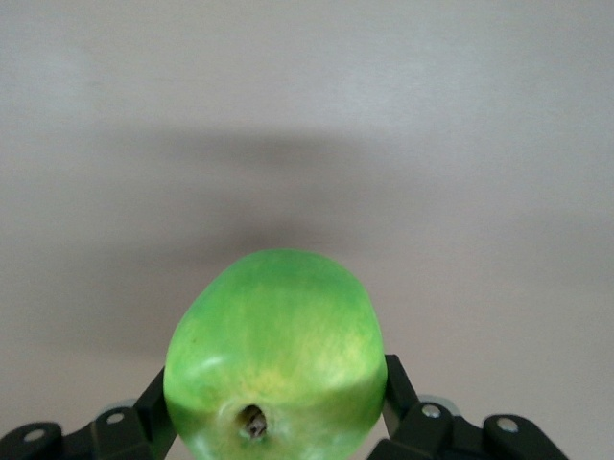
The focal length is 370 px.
depth of the spot at column 258, row 197
(Unit: centimetres) ~40.6 centimeters
Could you estimate how far the spot at column 586, row 89 is from the camera? (Unit: centimetres) ~35.3 centimeters
60 centimeters: is the spot at column 464, row 201 farther than that from the camera? No
If I drew a straight line from the spot at column 199, row 320 to the spot at column 125, row 28, how long would it be? (Unit: centimetres) ~36.8 centimeters
How far from the camera would you say the spot at column 143, row 424 is? (Unit: centimetres) ~11.3 centimeters
dist the spot at column 464, row 201 to the spot at column 258, row 197? (Unit: centimetres) ~22.1 centimeters
ok so the spot at column 199, row 320 and the spot at column 125, row 28, which one is further away from the camera in this shot The spot at column 125, row 28
How far into the scene is the spot at column 287, row 290, counting from the camera? (Unit: centimetres) ~12.0 centimeters
